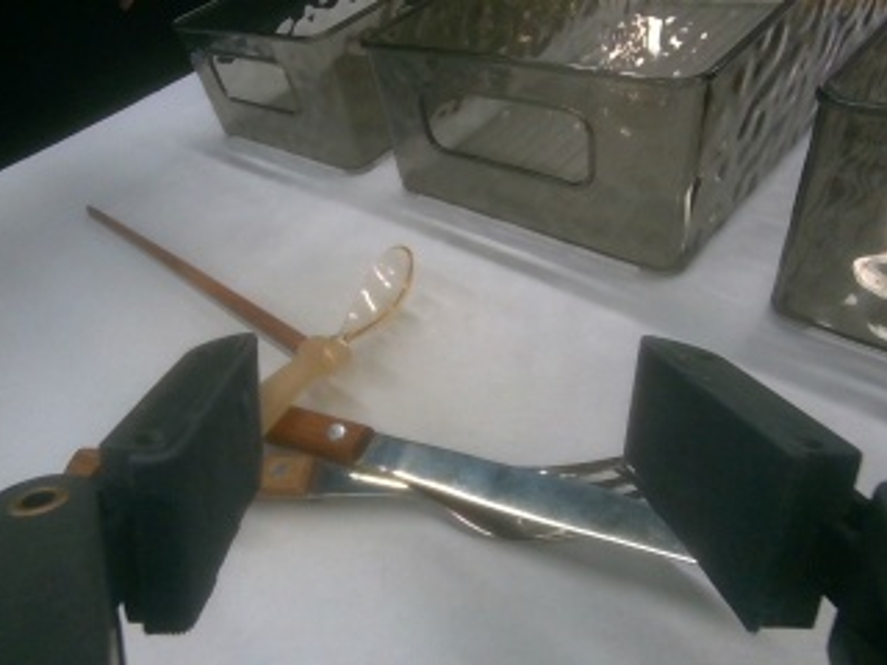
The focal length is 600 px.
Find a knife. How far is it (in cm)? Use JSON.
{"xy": [539, 497], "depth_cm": 16.6}
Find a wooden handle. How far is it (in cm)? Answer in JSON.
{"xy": [311, 433], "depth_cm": 19.7}
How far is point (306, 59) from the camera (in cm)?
30.1
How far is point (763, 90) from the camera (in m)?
0.209
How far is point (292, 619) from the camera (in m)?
0.169
